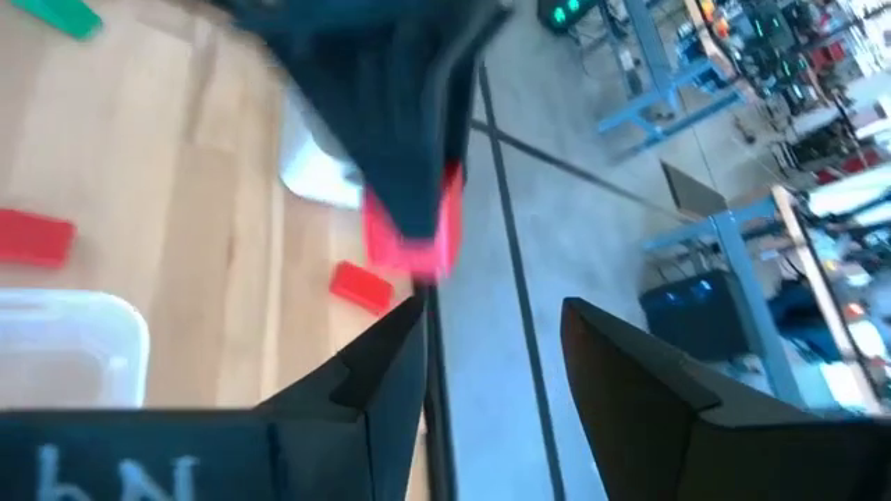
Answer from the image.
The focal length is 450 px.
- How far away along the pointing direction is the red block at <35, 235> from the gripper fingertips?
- about 7.0 inches
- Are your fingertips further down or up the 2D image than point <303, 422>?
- up
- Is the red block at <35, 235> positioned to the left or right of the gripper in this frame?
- left
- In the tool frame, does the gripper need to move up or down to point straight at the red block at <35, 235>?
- down
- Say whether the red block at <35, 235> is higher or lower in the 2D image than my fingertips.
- higher
